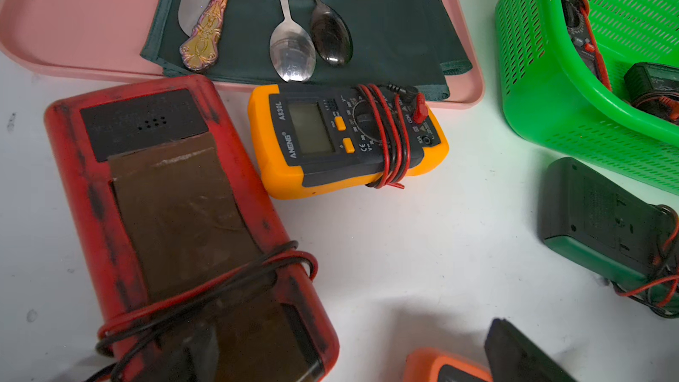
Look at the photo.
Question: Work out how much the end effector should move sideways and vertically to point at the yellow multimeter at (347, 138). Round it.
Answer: Move 0cm to the left and 2cm up to align with the yellow multimeter at (347, 138).

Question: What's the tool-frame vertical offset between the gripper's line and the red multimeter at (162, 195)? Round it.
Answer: Move 1cm up.

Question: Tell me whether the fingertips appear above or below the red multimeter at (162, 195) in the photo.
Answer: In the photo, the fingertips are below the red multimeter at (162, 195).

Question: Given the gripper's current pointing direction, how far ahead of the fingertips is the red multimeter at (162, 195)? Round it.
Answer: Close to 6cm.

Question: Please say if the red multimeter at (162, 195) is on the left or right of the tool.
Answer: That's left.

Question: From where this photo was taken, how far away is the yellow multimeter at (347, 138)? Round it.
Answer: Around 19cm.

